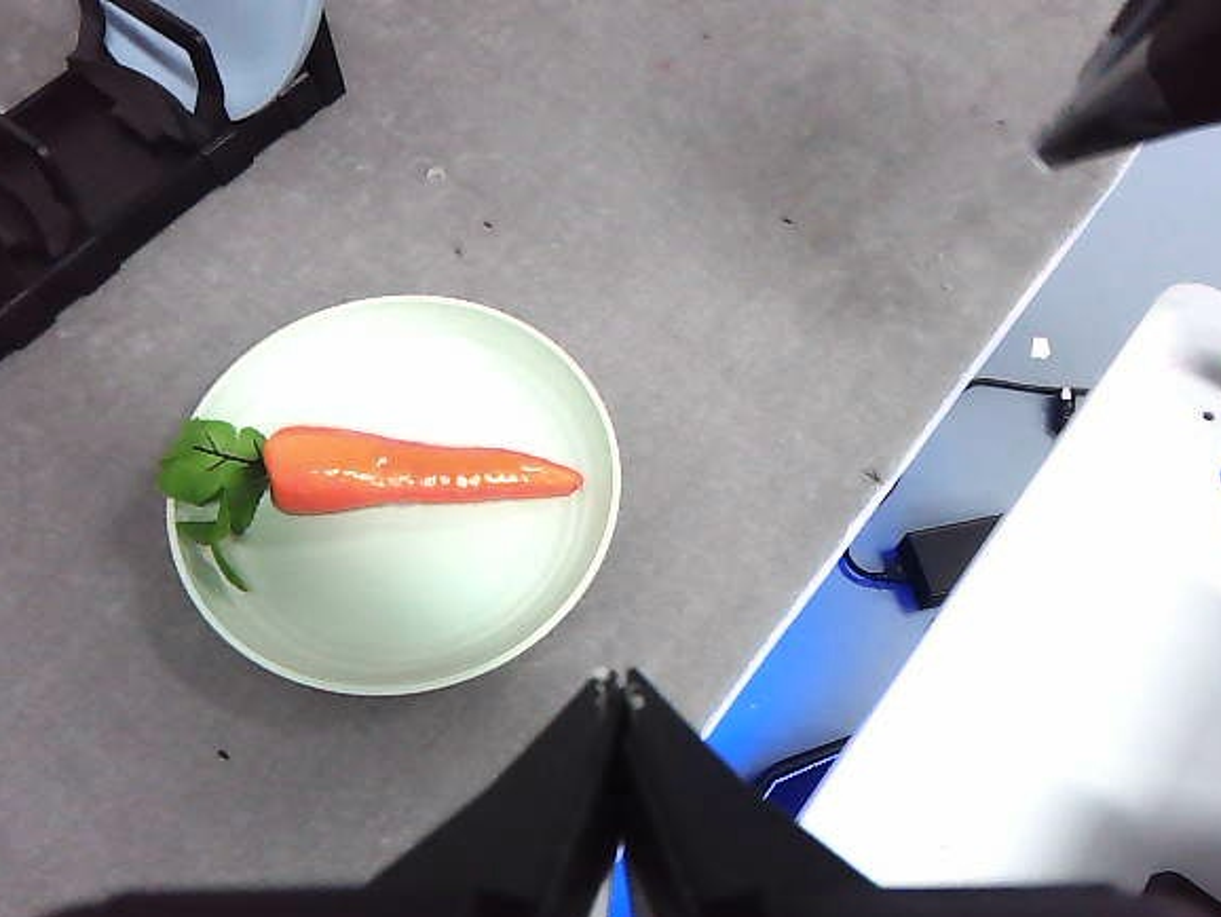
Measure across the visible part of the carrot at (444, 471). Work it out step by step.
Real size: about 13.5 cm
Endpoints: (267, 471), (573, 471)
Size in the image = 573 - 267 = 306 px
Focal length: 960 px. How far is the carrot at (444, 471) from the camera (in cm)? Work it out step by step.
Depth = focal length * real size / size in the image = 960 * 13.5 / 306 = 42.4 cm
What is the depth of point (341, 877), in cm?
38.7
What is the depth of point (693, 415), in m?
0.49
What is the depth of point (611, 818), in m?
0.11
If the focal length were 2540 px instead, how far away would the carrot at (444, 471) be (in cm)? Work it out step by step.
Depth = focal length * real size / size in the image = 2540 * 13.5 / 306 = 112.1 cm
